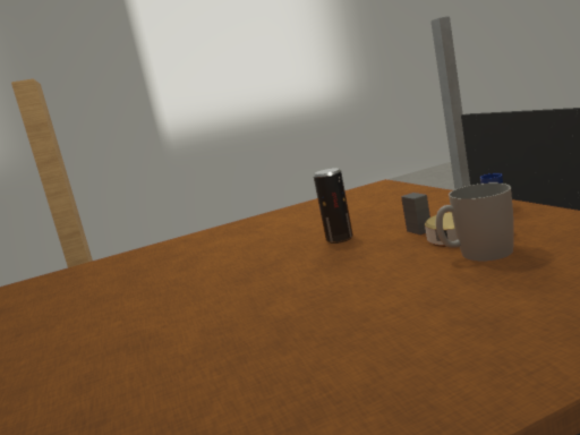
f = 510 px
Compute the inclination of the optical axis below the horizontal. ~13 degrees
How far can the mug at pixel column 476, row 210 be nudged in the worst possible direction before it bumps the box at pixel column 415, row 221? ~4.5 inches
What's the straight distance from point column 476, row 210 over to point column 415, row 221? ~7.9 inches
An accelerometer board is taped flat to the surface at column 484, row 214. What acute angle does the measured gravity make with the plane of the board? ~1 degree
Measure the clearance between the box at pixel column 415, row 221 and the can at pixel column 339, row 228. ~4.0 inches
